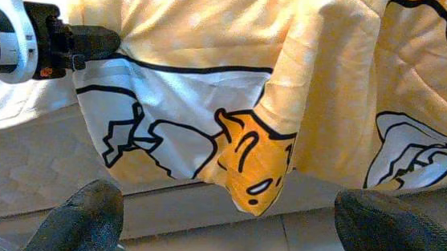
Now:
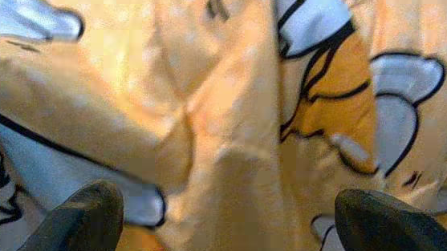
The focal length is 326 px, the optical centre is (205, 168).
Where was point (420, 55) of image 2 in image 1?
out of view
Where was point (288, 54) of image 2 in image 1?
out of view
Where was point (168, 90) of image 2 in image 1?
out of view
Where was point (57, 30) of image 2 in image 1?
out of view
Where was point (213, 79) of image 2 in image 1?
out of view
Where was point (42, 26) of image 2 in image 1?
out of view
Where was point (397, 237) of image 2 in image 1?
on the gripper
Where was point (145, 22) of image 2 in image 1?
out of view
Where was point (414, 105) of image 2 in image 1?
out of view
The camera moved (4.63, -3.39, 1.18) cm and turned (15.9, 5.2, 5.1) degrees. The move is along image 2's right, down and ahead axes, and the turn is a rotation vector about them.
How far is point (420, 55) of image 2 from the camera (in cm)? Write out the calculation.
Match in image 1: out of view, so can't triangulate
Depth ≈ 29.2 cm
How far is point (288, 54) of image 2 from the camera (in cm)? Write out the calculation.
Match in image 1: out of view, so can't triangulate
Depth ≈ 25.0 cm
